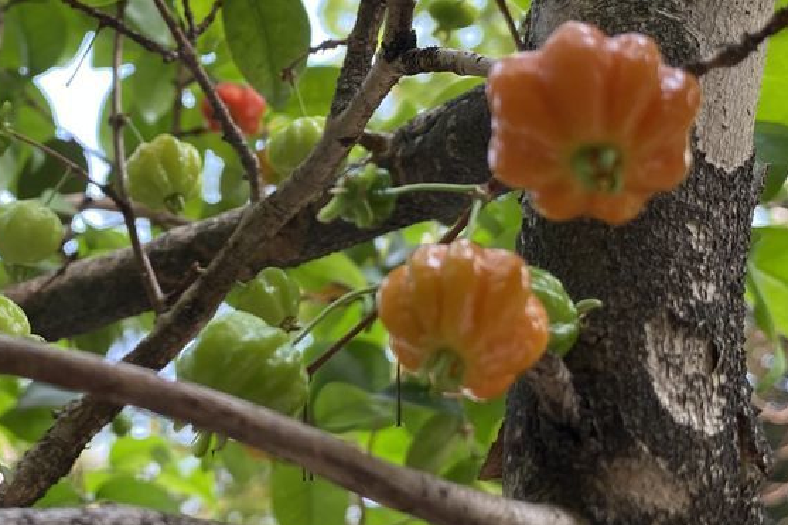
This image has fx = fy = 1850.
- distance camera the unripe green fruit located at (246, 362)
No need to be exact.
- 314 millimetres.
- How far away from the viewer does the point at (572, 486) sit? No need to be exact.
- 265 millimetres.
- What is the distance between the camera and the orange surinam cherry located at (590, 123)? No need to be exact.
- 238 millimetres.
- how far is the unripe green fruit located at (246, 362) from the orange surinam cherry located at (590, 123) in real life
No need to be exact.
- 95 millimetres.
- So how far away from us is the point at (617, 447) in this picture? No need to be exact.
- 265 millimetres.
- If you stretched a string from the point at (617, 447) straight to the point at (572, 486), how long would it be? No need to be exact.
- 9 millimetres.
